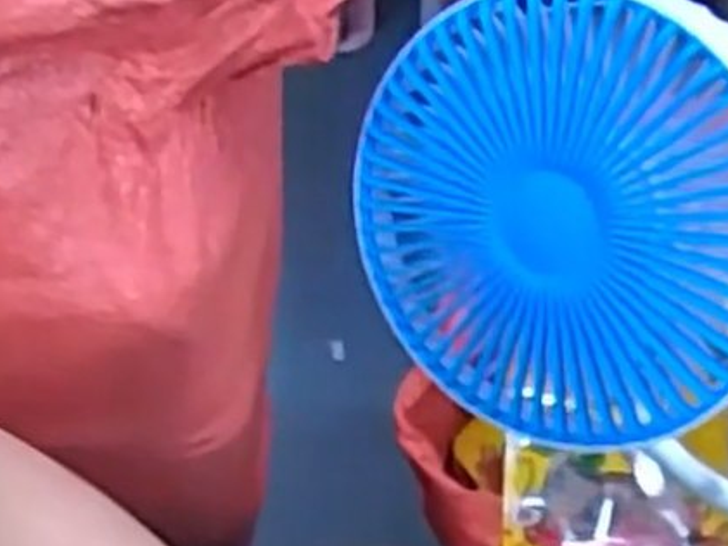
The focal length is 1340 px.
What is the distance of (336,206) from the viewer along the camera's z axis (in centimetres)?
130.0

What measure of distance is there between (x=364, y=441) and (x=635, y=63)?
2.944ft

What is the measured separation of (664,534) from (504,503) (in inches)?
3.37

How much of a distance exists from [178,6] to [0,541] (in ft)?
0.63

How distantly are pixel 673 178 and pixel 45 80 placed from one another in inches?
8.39

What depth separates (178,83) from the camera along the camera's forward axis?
0.45 metres

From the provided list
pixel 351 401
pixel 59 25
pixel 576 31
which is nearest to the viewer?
pixel 59 25

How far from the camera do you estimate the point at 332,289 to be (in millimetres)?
1284

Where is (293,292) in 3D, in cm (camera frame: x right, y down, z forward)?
(-7.0, 2.0, 131.1)

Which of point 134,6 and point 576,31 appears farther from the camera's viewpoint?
point 576,31

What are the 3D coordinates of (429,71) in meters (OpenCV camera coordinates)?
(0.024, -0.074, 0.492)

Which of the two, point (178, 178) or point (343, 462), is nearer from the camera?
point (178, 178)

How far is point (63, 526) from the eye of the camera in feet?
1.16

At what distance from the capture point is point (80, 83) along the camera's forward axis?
450 millimetres

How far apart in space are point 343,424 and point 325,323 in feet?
0.33

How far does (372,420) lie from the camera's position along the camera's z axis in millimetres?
1299

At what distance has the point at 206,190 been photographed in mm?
469

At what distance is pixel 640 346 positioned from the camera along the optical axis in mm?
464

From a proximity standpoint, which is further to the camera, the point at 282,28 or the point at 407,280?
the point at 407,280

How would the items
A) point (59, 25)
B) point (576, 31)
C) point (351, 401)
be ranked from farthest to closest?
point (351, 401) > point (576, 31) > point (59, 25)

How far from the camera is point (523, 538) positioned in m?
0.69

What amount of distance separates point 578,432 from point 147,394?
0.16 metres

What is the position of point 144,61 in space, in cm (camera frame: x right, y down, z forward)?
(-7.5, -7.3, 45.3)
